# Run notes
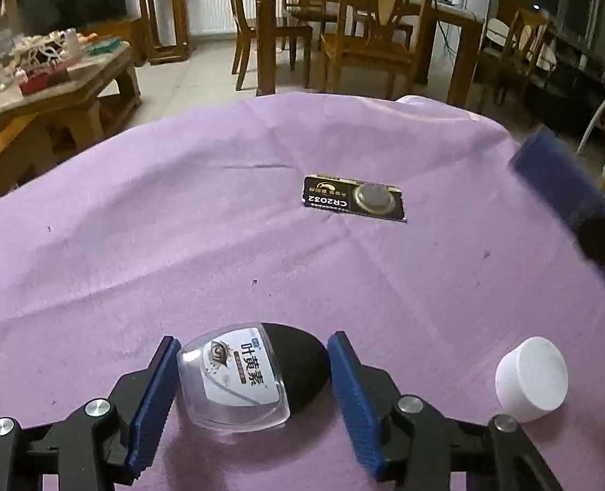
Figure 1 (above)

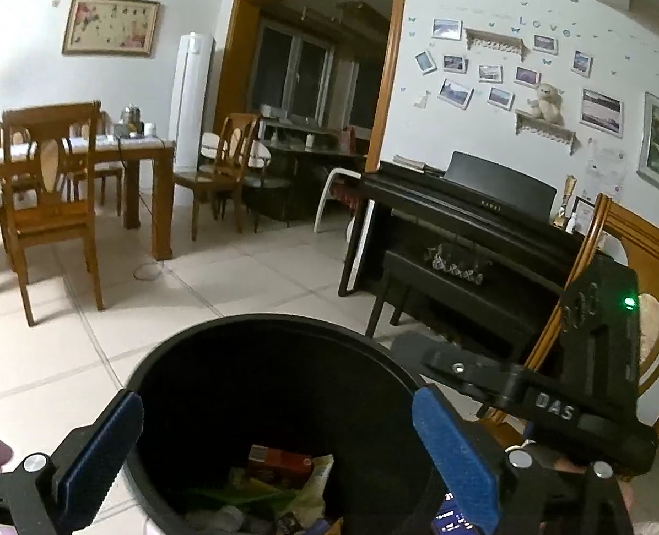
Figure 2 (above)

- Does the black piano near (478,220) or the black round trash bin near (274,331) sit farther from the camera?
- The black piano
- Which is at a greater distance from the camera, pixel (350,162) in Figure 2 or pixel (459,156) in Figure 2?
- Pixel (350,162) in Figure 2
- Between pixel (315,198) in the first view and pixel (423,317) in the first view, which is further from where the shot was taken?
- Pixel (315,198) in the first view
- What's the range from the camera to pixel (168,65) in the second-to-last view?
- Approximately 252.6 centimeters
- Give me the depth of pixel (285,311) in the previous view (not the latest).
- Approximately 14.5 centimeters
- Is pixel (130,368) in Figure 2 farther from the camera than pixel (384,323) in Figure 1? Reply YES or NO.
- YES
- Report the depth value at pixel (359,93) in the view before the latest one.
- Approximately 221.4 centimeters
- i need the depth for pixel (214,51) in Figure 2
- Approximately 317.4 centimeters
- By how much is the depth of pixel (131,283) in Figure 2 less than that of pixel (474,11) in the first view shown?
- 80.7 centimeters
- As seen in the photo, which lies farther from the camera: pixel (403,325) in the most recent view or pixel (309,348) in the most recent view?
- Pixel (403,325) in the most recent view
